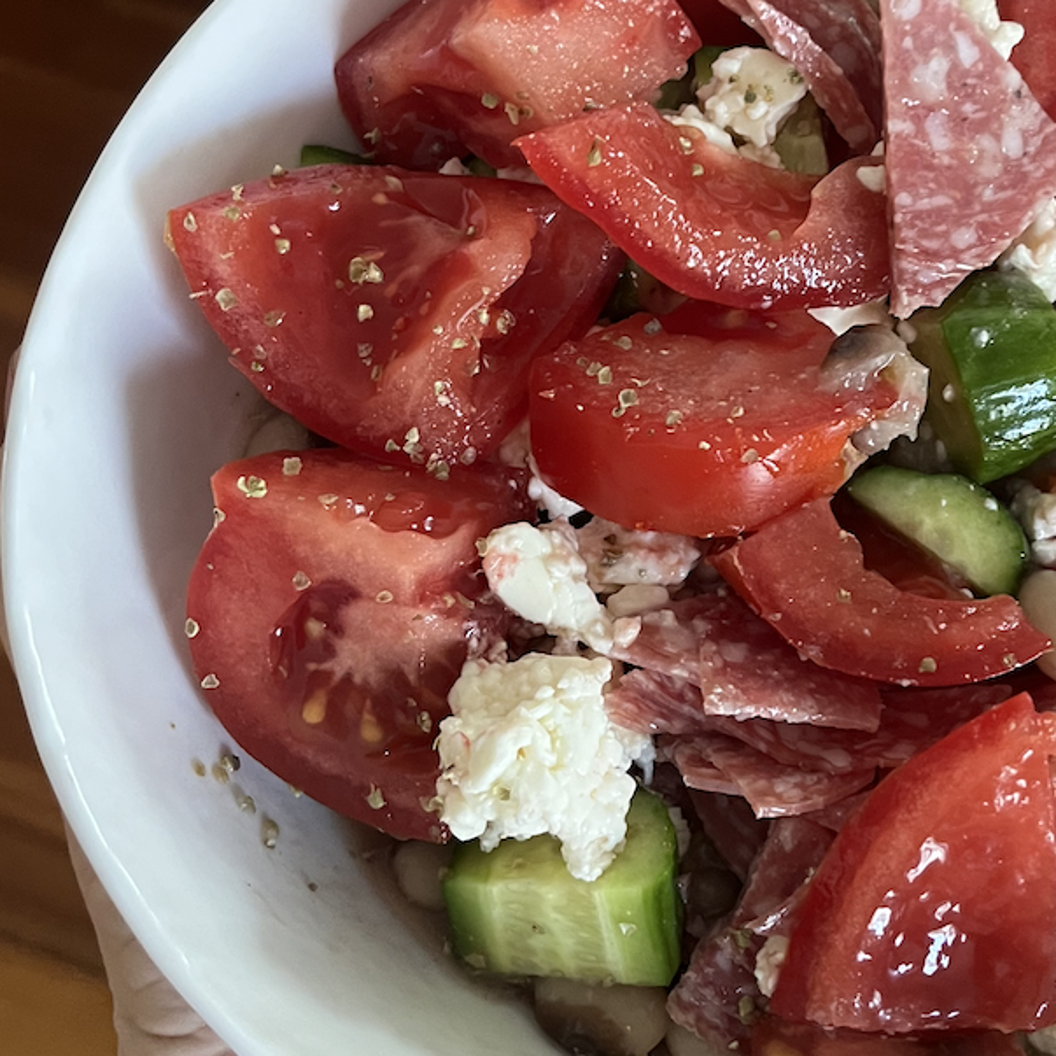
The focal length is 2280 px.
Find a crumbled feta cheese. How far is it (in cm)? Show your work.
Location: (540, 759)
Endpoints: (464, 666), (615, 851)
Size in pixels = sqrt((615 - 464)^2 + (851 - 666)^2) = 239 px
Real size ≈ 2.6 cm
Depth = focal length * real size / size in pixels = 2280 * 2.6 / 239 = 24.8 cm
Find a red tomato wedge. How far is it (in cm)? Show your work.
Location: (393, 298)
Endpoints: (186, 274), (591, 321)
Size in pixels = sqrt((591 - 186)^2 + (321 - 274)^2) = 408 px
Real size ≈ 4.6 cm
Depth = focal length * real size / size in pixels = 2280 * 4.6 / 408 = 25.7 cm
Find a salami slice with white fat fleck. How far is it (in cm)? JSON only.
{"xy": [953, 133], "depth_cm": 24.8}
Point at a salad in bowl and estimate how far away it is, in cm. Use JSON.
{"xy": [850, 547], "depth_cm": 25.2}
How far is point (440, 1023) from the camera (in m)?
0.26
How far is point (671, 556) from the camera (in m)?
0.26
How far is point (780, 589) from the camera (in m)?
0.25
